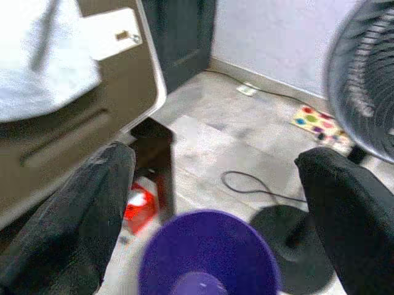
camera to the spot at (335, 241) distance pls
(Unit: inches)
about 3.1 inches

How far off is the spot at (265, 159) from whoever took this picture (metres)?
about 1.104 metres

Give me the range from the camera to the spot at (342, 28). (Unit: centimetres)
about 33.5 centimetres

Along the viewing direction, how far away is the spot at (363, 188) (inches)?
about 2.7 inches

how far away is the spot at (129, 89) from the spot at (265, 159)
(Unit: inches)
about 32.6 inches

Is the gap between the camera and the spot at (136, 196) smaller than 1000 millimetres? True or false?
true

